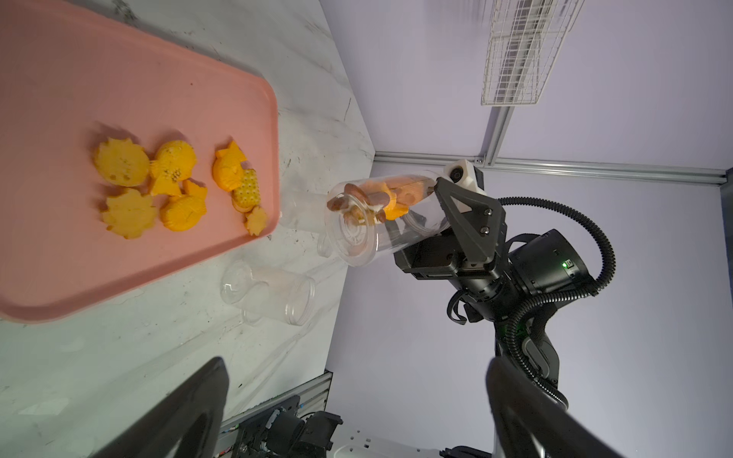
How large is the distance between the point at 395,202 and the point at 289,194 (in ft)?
1.025

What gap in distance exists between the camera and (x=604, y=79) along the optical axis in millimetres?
526

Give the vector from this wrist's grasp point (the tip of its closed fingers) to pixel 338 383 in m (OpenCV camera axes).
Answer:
(-0.070, 0.414, 0.717)

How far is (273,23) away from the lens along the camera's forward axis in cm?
39.2

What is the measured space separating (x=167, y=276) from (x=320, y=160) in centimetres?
36.9

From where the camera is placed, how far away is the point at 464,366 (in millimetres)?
728

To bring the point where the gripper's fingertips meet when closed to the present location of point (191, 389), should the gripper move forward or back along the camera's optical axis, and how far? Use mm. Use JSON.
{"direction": "back", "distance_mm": 20}

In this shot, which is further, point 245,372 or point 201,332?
point 245,372

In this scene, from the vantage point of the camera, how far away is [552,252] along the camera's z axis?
0.276m

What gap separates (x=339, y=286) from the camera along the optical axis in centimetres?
80.2

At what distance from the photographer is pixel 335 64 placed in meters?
0.580

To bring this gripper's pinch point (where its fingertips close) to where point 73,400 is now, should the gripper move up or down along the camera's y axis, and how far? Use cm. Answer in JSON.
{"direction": "down", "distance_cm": 9.7}

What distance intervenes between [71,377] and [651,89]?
0.979 metres

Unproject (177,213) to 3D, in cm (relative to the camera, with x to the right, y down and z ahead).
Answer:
(-19.6, -1.2, 27.5)

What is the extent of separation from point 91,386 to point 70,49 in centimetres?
27.4

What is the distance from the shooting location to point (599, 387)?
0.632 m

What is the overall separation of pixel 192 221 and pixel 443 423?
782 mm

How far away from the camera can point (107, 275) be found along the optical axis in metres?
0.239

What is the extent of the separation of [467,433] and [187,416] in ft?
2.757

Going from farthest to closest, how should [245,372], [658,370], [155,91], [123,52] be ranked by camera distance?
1. [658,370]
2. [245,372]
3. [155,91]
4. [123,52]

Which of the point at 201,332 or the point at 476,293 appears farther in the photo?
the point at 201,332

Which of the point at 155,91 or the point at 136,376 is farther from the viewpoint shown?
the point at 136,376

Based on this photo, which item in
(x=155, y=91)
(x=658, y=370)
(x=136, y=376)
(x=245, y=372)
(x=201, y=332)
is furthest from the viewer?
(x=658, y=370)

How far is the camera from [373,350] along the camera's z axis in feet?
2.650

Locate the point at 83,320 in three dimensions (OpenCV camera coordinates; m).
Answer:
(-0.248, 0.079, 0.229)

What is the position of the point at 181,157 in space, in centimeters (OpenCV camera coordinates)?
(-18.8, -6.7, 27.0)

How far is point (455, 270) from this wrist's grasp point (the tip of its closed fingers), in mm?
195
